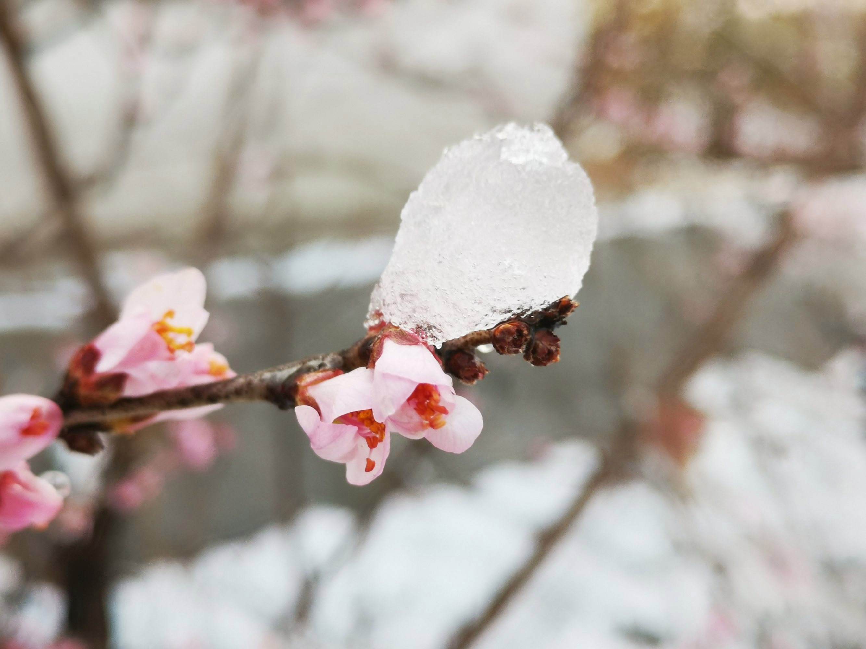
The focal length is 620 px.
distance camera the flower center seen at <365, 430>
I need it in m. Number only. 0.060
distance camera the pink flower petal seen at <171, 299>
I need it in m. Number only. 0.072
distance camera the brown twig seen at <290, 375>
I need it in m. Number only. 0.060
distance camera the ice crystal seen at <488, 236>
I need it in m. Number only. 0.059
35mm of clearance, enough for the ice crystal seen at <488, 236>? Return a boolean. true
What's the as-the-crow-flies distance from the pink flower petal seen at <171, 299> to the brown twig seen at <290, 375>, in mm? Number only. 22
